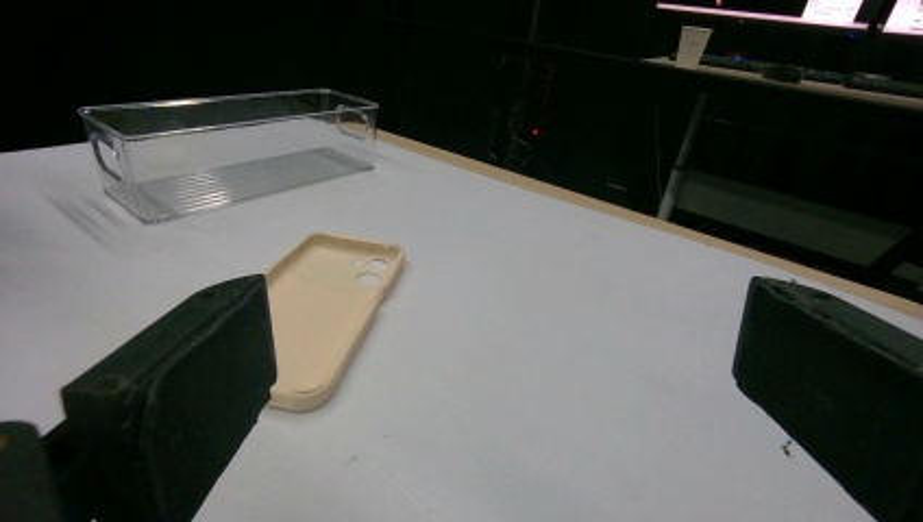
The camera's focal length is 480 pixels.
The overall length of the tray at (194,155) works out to 259 mm.
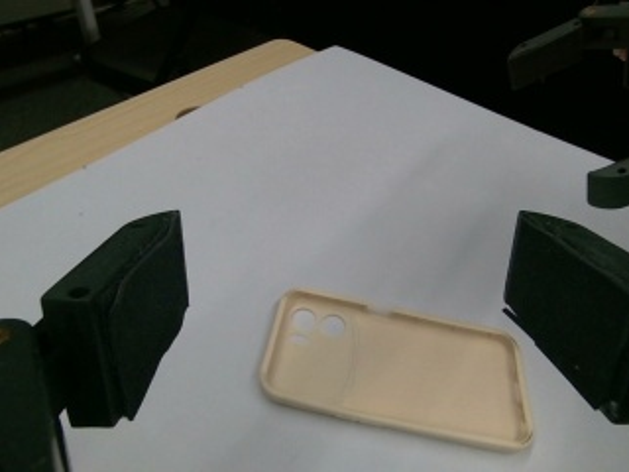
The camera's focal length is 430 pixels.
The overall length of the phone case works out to 170 mm.
